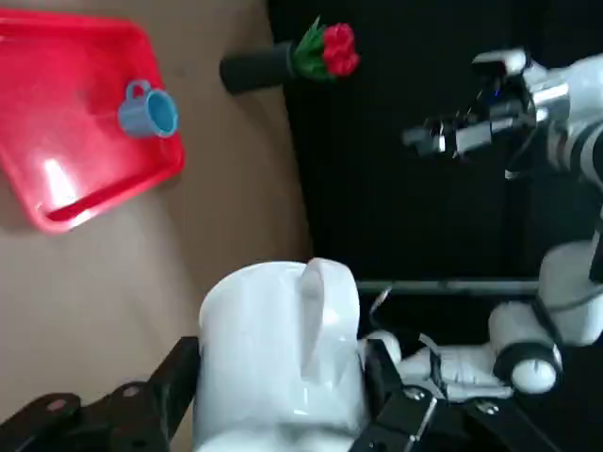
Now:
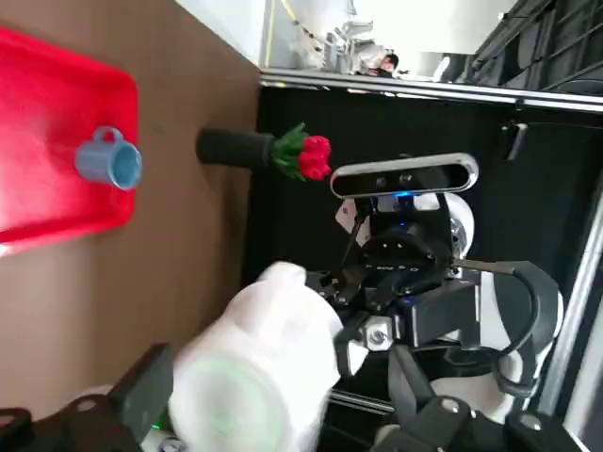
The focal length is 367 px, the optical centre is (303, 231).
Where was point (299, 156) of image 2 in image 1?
[322, 55]
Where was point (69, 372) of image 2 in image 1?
[179, 304]
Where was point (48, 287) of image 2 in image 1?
[138, 238]
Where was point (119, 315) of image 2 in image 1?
[203, 251]
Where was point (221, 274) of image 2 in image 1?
[283, 198]
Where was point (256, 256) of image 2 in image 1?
[312, 173]
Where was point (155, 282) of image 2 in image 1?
[225, 216]
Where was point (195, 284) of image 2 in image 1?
[261, 212]
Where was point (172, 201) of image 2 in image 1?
[216, 138]
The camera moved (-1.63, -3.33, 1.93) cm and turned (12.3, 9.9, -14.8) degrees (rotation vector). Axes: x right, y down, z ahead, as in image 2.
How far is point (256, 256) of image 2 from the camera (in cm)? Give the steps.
Match in image 1: (312, 173)
Lens distortion: small
Without the rotation = (312, 173) rotated by (-12.3, -9.9, 14.8) degrees = (253, 247)
Parallax in y = 247 − 256 = -9 px, too small to triangulate
Depth ≈ 143.5 cm
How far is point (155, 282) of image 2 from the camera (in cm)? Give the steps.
Match in image 1: (225, 216)
Lens distortion: small
Without the rotation = (225, 216) rotated by (-12.3, -9.9, 14.8) degrees = (151, 267)
Parallax in y = 267 − 282 = -15 px
Pixels from centre = 267 − 231 = 36 px
Depth = (focal length × move down − pixels from centre × move ahead) ÷ parallax = (367 × (-3.33) − 36 × 1.93) ÷ (-15) = (-1222.11 − 69.48) ÷ (-15) = -1291.59 ÷ (-15) = 86.1 cm
